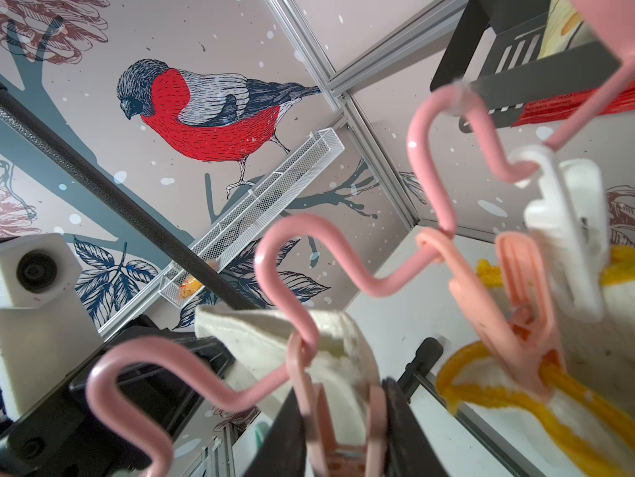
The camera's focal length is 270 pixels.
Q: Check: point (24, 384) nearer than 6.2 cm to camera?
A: no
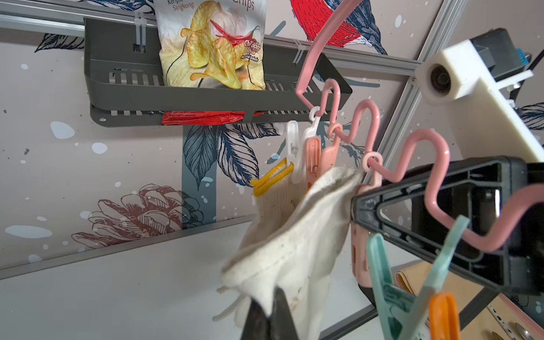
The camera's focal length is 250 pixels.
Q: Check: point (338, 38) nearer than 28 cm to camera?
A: no
